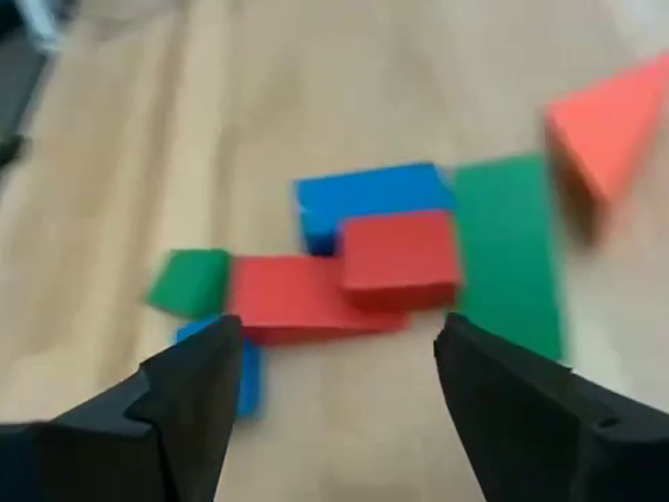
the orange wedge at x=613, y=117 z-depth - 14.2 cm
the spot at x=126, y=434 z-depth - 4.7 cm
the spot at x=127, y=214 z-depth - 26.5 cm
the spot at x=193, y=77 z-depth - 31.2 cm
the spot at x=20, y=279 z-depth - 27.7 cm
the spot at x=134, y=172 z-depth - 28.3 cm
